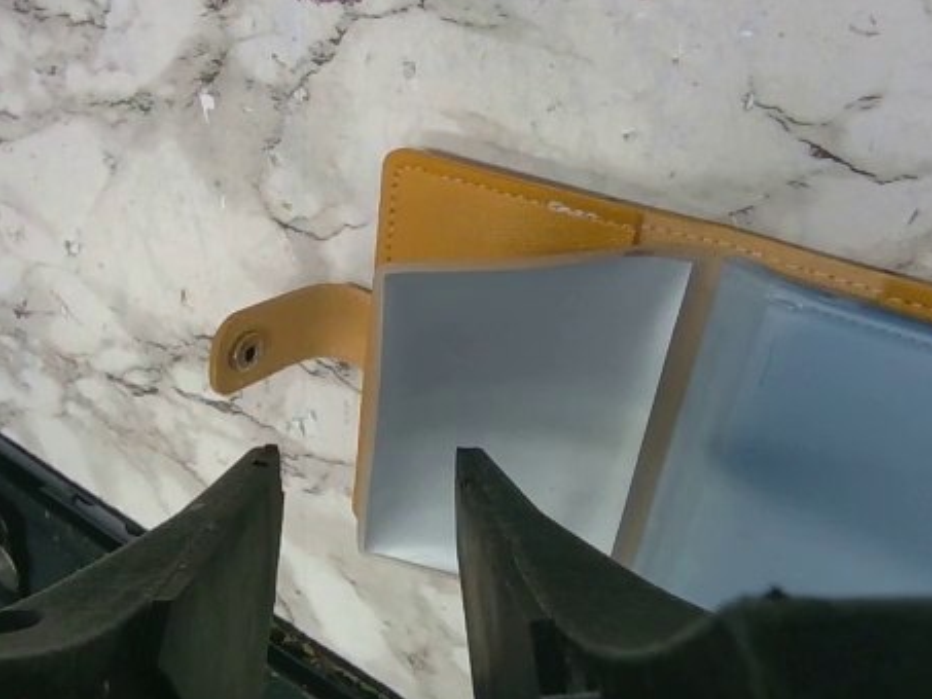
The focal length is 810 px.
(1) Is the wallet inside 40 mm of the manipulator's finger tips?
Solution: no
